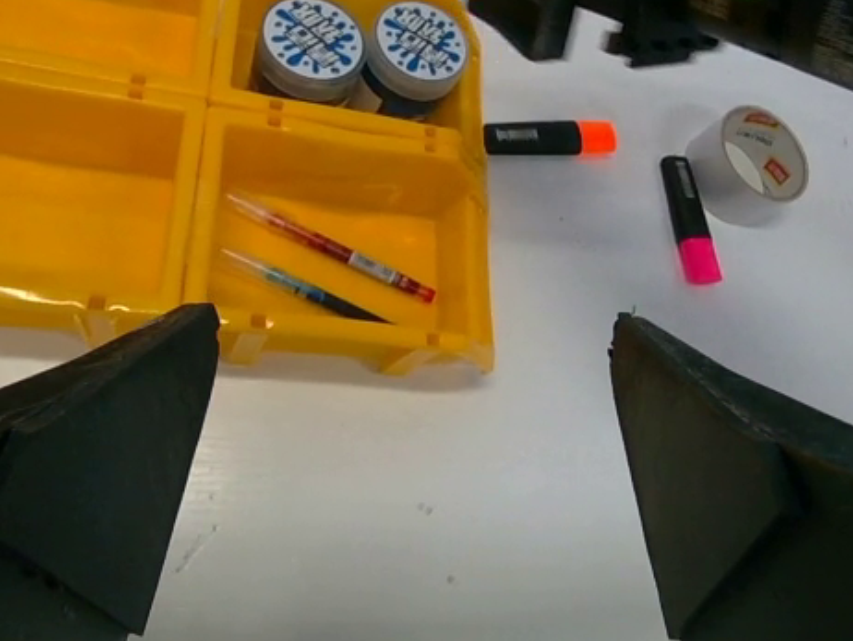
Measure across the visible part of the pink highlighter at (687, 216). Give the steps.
Physical size ≈ 10.2 cm
Opposite edges: (672, 157), (705, 283)
Size in the image = sqrt((705 - 672)^2 + (283 - 157)^2) = 130 px
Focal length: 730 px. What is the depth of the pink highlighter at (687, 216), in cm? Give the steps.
Depth = focal length * physical size / size in the image = 730 * 10.2 / 130 = 57.3 cm
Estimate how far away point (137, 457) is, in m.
0.112
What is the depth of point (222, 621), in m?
0.358
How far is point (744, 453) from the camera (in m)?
0.083
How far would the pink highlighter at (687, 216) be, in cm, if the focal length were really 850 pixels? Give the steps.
Depth = focal length * physical size / size in the image = 850 * 10.2 / 130 = 66.7 cm
